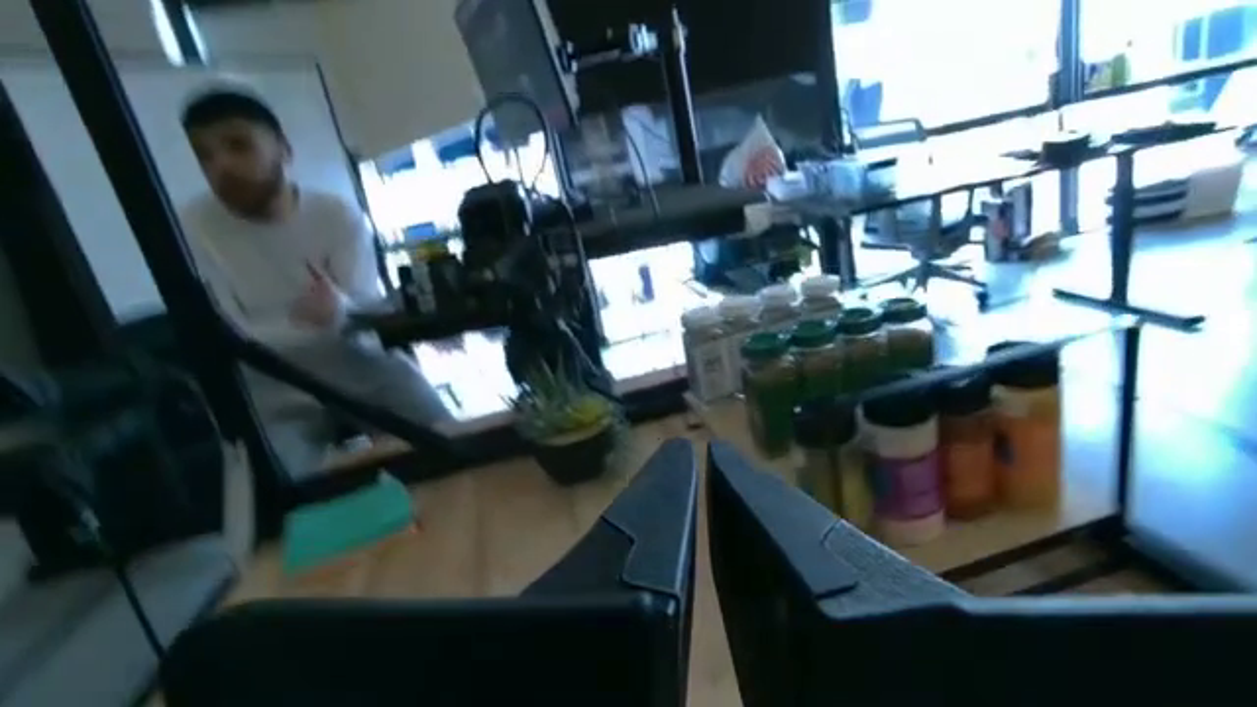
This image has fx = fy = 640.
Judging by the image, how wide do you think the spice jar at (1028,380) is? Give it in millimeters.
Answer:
43 mm
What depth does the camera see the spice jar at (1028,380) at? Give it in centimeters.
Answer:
Maybe 42 cm.
